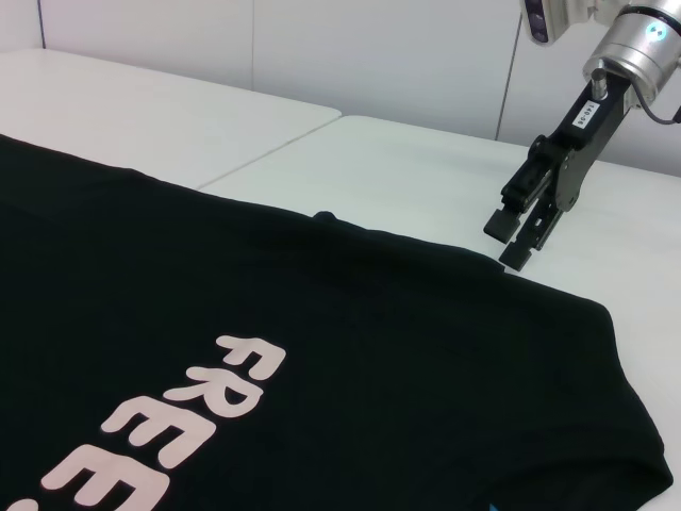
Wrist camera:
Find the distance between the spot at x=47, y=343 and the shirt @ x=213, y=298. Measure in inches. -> They're about 4 inches apart.
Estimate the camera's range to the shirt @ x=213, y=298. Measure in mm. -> Approximately 440 millimetres.
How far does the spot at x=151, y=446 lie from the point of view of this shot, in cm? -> The camera is 32 centimetres from the spot at x=151, y=446.
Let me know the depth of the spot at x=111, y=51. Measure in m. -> Its depth is about 1.03 metres.
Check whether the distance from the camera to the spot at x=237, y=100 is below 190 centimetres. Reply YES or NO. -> YES
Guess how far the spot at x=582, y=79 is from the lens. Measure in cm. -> That's 79 centimetres.
